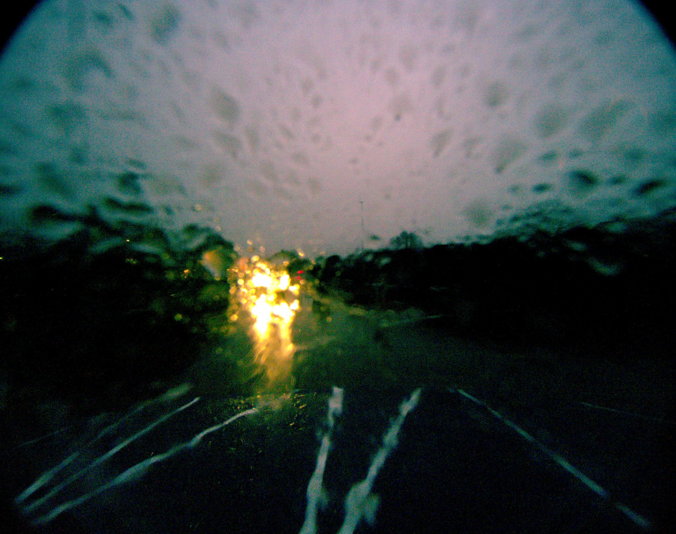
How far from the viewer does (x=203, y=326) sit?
5.84 metres

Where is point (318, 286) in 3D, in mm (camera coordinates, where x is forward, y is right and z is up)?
(14437, -1271, -1055)

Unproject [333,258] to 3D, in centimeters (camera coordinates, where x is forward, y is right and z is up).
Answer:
(3632, -85, 180)

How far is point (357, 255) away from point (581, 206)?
3067 centimetres

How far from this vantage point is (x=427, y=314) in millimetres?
8376

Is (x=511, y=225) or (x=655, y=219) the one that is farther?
(x=511, y=225)

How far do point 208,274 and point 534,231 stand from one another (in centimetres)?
4949

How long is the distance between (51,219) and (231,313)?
574 inches

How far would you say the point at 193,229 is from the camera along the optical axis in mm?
30279

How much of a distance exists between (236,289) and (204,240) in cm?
1399

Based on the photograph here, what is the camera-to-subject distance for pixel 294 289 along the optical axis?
18.5 meters

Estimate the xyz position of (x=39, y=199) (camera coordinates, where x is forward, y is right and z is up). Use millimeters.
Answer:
(3010, -3798, 883)

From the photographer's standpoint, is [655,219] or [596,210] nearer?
[655,219]

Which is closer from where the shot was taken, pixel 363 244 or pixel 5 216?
pixel 5 216

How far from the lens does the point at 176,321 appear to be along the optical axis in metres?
5.83

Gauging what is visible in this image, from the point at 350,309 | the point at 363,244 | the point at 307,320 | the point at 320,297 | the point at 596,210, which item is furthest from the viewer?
the point at 596,210

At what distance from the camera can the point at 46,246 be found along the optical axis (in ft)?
46.0

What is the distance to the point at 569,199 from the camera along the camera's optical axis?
33.5 metres

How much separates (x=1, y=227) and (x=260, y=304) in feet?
41.9

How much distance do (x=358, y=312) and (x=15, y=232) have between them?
18.1 meters

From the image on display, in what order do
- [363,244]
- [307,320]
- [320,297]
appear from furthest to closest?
[363,244], [320,297], [307,320]

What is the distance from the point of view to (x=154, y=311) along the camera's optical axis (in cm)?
650

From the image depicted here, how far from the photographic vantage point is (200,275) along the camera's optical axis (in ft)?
69.8
